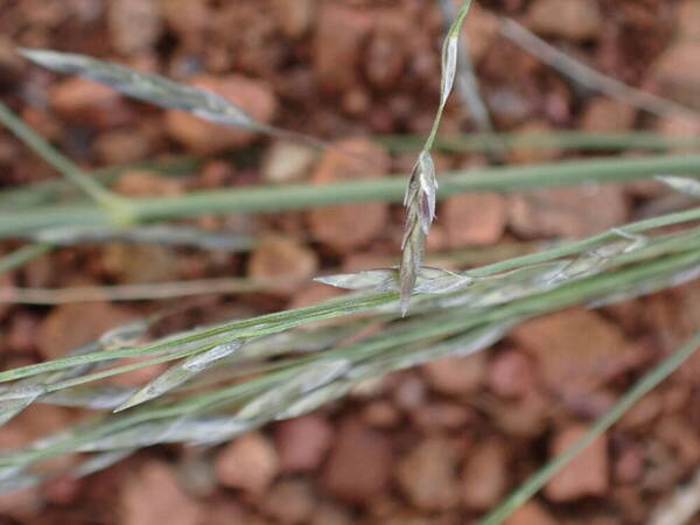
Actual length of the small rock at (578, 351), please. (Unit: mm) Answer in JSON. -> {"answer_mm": 10}
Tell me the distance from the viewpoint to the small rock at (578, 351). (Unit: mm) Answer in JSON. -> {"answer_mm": 98}
